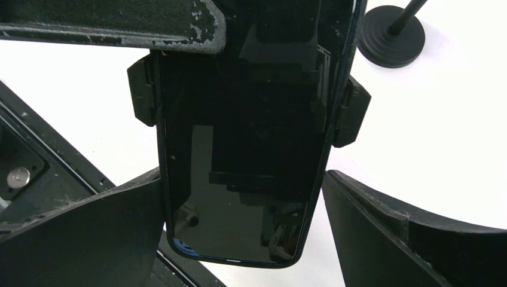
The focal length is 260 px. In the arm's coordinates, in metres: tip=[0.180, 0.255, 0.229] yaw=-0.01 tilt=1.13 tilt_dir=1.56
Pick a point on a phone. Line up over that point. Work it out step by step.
Phone: pixel (245, 110)
Going straight down, the gripper lands at: (247, 173)
Gap right in the picture ≈ 0.000 m
Gap up in the picture ≈ 0.017 m
Picture right, in the arm's axes = (cos(yaw), sin(yaw)) = (cos(-0.01), sin(-0.01)) = (1.000, -0.010)
Picture up, in the arm's axes = (-sin(yaw), cos(yaw)) = (0.010, 1.000)
Move = gap right × picture right + gap up × picture up = 0.000 × (1.000, -0.010) + 0.017 × (0.010, 1.000) = (0.000, 0.017) m
Target = tip + move = (0.180, 0.255) + (0.000, 0.017) = (0.180, 0.272) m
Distance to move = √(0.000² + 0.017²) = 0.017 m
Lined up before the move (within 0.02 m)? 0.017 < 0.02, so yes
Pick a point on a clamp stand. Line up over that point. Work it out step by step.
Clamp stand: pixel (391, 32)
Going straight down, the gripper lands at: (247, 173)
Gap right in the picture ≈ 0.228 m
Gap up in the picture ≈ 0.256 m
Picture right, in the arm's axes = (cos(yaw), sin(yaw)) = (cos(-0.01), sin(-0.01)) = (1.000, -0.010)
Picture up, in the arm's axes = (-sin(yaw), cos(yaw)) = (0.010, 1.000)
Move = gap right × picture right + gap up × picture up = 0.228 × (1.000, -0.010) + 0.256 × (0.010, 1.000) = (0.231, 0.254) m
Target = tip + move = (0.180, 0.255) + (0.231, 0.254) = (0.411, 0.509) m
Distance to move = √(0.231² + 0.254²) = 0.343 m
Lined up before the move (within 0.02 m)? 0.343 ≥ 0.02, so no
